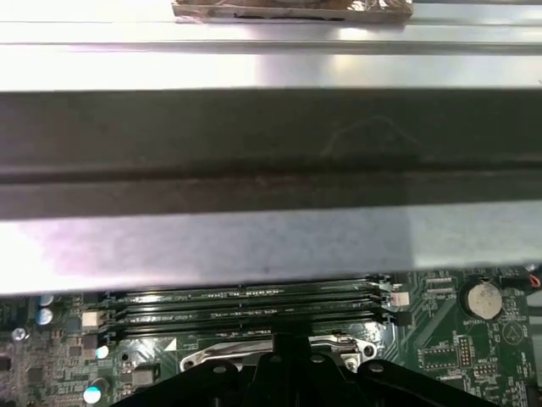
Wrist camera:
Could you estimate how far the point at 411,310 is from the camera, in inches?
Approximately 7.3 inches.
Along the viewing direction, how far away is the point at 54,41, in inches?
Approximately 8.3 inches.
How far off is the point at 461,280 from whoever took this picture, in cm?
Approximately 19.0 centimetres.
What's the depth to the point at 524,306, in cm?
Approximately 19.2 centimetres.
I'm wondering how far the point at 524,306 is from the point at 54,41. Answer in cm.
Approximately 32.9 centimetres.
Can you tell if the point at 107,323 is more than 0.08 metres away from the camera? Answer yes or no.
Yes.
